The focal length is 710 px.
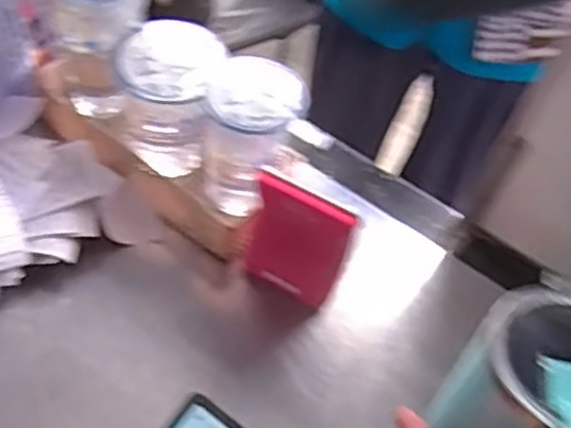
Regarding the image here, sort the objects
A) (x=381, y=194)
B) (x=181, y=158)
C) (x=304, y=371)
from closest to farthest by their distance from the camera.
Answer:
1. (x=304, y=371)
2. (x=181, y=158)
3. (x=381, y=194)

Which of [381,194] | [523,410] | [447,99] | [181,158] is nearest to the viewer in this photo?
[523,410]

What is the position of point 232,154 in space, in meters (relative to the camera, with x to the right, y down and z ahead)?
(-0.055, -0.060, 0.712)

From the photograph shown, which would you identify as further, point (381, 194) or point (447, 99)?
point (447, 99)

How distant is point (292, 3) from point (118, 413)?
1.540 m

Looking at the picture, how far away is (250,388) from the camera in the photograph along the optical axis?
0.656m

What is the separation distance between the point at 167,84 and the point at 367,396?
0.342 meters

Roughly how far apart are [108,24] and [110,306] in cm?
29.0

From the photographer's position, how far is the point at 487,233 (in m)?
0.812

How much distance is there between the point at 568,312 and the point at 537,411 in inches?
2.99

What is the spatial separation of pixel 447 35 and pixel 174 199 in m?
0.488

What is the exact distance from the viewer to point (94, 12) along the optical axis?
672 millimetres

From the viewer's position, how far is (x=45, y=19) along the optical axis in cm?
72.8

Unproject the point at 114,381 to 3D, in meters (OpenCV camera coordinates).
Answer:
(-0.153, 0.149, 0.627)

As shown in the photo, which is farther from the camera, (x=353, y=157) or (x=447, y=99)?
(x=447, y=99)

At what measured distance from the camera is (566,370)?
0.462 m

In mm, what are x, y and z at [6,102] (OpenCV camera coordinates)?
(-310, -124, 745)

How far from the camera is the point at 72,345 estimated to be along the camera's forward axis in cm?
63.6

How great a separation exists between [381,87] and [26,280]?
698 millimetres

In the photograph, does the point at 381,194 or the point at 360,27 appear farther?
the point at 360,27

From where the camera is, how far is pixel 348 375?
689 mm

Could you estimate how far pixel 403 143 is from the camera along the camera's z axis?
136.0cm

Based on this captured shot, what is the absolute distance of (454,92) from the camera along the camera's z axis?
3.898 feet
